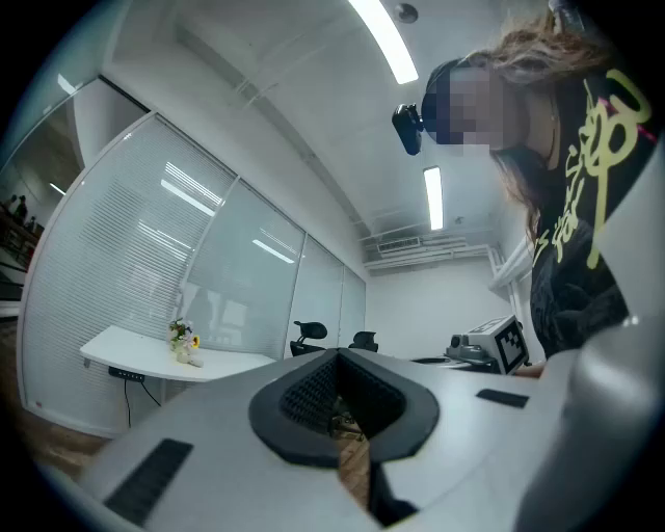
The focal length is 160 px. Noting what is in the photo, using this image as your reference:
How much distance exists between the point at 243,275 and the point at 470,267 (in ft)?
14.26

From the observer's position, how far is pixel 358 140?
6.202 feet

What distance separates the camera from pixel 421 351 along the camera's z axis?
2754 millimetres

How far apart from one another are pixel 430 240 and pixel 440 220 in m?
1.09

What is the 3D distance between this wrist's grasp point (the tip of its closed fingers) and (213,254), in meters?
1.40

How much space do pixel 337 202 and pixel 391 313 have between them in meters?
2.74

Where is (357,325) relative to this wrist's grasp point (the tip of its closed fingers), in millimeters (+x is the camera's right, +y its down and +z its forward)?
(472, 1180, 3024)

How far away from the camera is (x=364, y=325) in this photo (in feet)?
11.21

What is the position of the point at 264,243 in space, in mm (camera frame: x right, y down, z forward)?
(-737, -242, 1548)

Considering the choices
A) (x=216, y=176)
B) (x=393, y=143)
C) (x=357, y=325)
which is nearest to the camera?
(x=216, y=176)

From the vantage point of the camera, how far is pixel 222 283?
3.684ft

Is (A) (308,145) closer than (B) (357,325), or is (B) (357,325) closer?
(A) (308,145)

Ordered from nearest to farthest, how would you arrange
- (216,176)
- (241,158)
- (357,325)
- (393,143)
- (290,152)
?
(216,176) → (241,158) → (393,143) → (290,152) → (357,325)

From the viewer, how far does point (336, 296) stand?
258.3cm

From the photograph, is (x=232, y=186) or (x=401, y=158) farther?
(x=401, y=158)

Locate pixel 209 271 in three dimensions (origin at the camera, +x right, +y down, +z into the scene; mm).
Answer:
(-985, 39, 1038)

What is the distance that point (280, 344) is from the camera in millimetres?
1488

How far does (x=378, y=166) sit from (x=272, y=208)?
70.52 inches

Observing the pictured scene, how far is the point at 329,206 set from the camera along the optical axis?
2.85 m

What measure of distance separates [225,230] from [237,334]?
0.91 meters

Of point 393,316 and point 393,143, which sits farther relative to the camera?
point 393,316

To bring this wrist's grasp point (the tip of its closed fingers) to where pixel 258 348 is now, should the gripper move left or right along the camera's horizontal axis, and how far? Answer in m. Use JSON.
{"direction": "left", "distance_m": 0.720}

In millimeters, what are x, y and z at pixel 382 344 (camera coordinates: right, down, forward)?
(1049, 1705, 3147)

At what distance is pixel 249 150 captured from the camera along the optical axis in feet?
4.70

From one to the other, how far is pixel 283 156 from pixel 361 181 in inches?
53.03

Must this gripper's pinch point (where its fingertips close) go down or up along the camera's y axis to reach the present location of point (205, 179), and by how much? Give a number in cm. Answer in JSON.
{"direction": "up", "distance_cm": 83.0}

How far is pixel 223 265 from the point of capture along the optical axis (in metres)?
1.15
